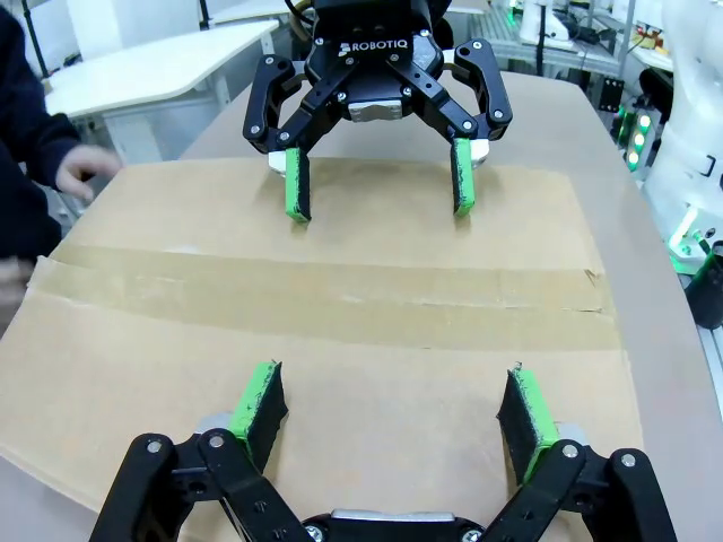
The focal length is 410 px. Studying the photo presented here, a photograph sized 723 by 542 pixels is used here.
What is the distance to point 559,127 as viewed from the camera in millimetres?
509

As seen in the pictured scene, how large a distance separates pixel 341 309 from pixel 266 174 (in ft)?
0.434

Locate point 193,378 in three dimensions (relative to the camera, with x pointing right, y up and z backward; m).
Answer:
(-0.074, -0.045, -0.168)

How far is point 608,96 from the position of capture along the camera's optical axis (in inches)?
53.07

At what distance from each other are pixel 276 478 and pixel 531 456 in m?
0.090

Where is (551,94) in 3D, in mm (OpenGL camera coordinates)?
(319, 307, -592)

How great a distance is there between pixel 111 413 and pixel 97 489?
0.037 metres

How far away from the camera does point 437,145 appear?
1.561 ft

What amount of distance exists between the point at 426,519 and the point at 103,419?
0.151m

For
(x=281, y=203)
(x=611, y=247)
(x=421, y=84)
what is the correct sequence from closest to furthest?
1. (x=421, y=84)
2. (x=281, y=203)
3. (x=611, y=247)

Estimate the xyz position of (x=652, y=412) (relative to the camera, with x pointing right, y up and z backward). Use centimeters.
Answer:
(21.3, -10.0, -23.7)

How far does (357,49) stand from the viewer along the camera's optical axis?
22.0 centimetres

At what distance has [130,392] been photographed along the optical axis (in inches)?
6.43

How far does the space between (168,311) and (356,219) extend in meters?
0.115

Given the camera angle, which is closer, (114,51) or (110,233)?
(110,233)

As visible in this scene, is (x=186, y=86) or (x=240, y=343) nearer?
(x=240, y=343)

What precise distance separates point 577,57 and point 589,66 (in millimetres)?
68

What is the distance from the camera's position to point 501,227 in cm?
22.0

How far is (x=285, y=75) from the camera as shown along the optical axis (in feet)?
0.748

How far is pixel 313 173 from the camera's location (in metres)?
0.270

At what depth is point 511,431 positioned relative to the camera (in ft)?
0.422

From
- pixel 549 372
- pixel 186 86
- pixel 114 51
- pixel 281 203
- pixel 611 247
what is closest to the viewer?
pixel 549 372

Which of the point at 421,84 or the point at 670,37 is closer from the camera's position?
the point at 421,84
